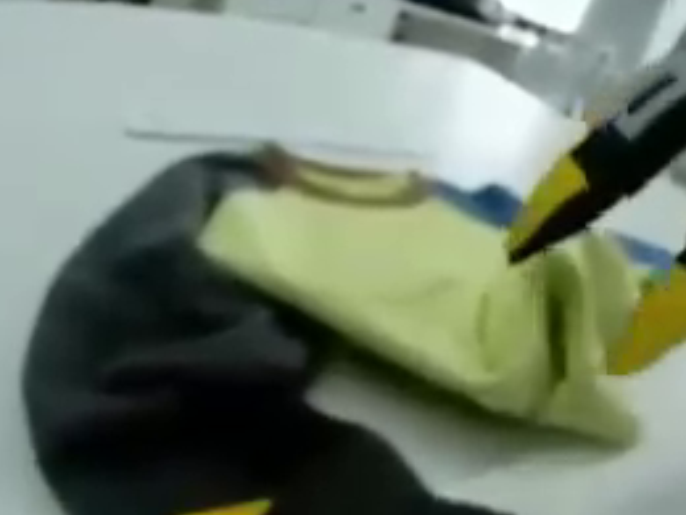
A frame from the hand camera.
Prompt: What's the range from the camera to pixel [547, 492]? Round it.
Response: ~20 centimetres.

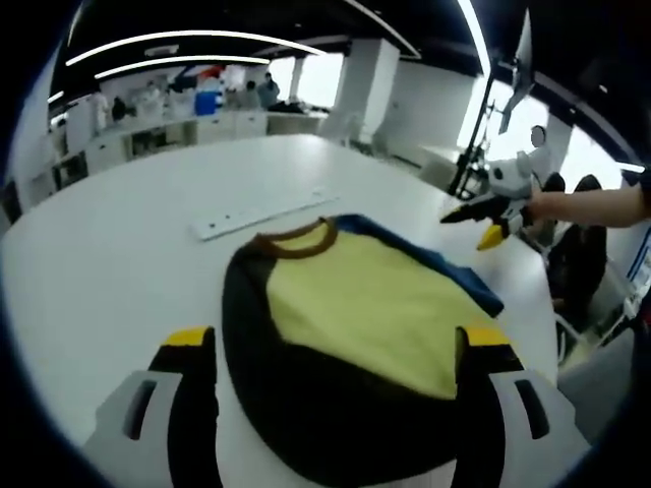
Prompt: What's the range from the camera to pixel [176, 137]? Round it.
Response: ~281 centimetres.

